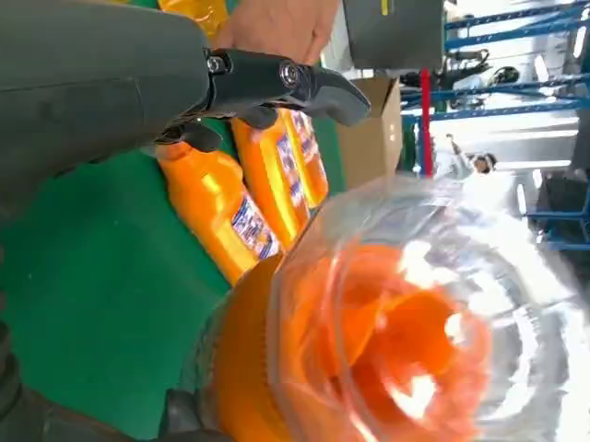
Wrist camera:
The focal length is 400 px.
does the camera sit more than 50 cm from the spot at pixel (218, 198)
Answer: Nope.
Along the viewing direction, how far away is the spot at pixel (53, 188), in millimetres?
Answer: About 266 mm.
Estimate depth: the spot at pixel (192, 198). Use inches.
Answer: About 14 in.
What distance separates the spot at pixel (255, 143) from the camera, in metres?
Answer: About 0.45 m.
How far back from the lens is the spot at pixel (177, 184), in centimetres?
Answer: About 35 cm.
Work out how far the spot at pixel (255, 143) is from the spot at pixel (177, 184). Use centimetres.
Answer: About 12 cm.
